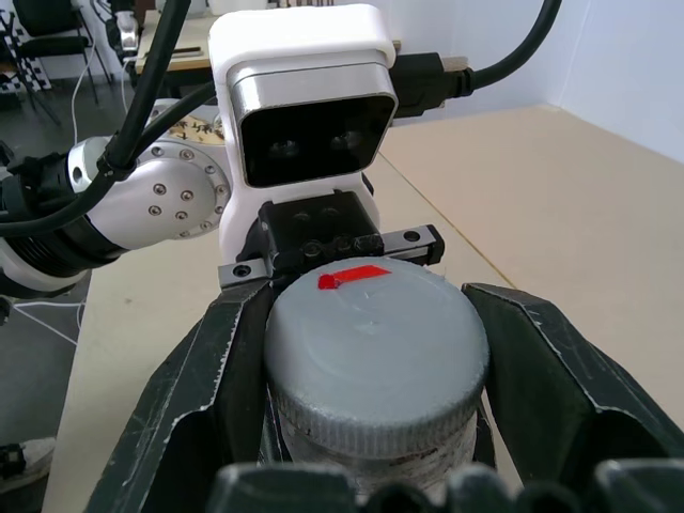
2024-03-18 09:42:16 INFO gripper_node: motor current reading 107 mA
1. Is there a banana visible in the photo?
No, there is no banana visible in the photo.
2. Which lies at the greater depth: the spot at pixel 420,205 or the spot at pixel 359,322? Answer in a sentence.
The more distant is the spot at pixel 420,205.
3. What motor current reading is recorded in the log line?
107 mA
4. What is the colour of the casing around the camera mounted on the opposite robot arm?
White
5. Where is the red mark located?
The red mark is on top of the lid.
